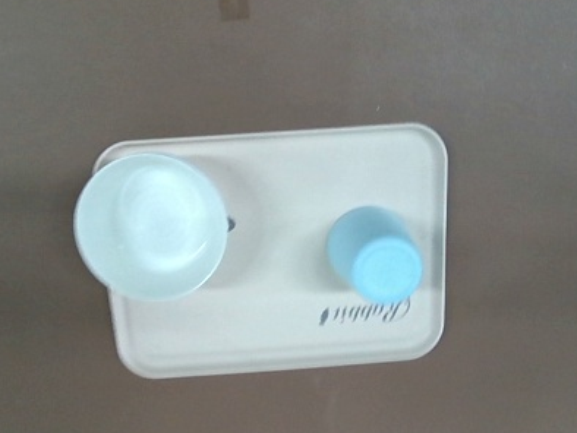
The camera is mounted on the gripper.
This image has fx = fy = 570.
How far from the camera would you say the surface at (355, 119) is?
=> roughly 49.7 centimeters
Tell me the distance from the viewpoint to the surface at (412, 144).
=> roughly 50.3 centimeters
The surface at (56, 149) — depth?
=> roughly 48.2 centimeters
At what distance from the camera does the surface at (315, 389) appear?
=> roughly 54.3 centimeters
